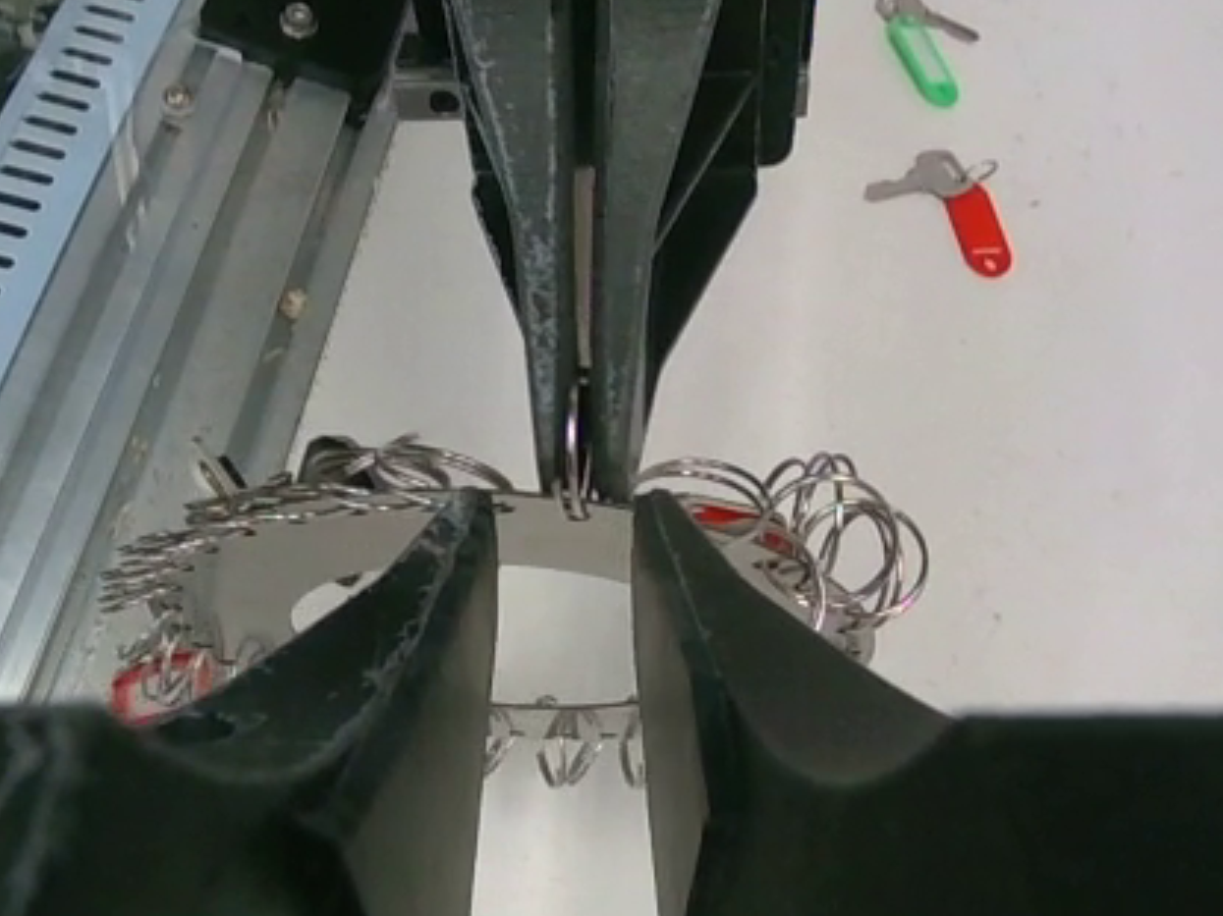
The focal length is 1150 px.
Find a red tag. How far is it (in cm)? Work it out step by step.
Pixel: (973, 216)
Opposite edges: (964, 191), (995, 274)
Size in the image = √((995 − 964)² + (274 − 191)²) = 89 px
Actual size ≈ 3.9 cm
Depth = focal length × actual size ÷ size in the image = 1150 × 3.9 ÷ 89 = 50.4 cm
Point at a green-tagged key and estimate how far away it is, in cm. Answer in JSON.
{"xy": [909, 19], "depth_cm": 52.7}
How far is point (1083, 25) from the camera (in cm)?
56.6
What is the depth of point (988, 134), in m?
0.514
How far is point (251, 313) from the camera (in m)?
0.385
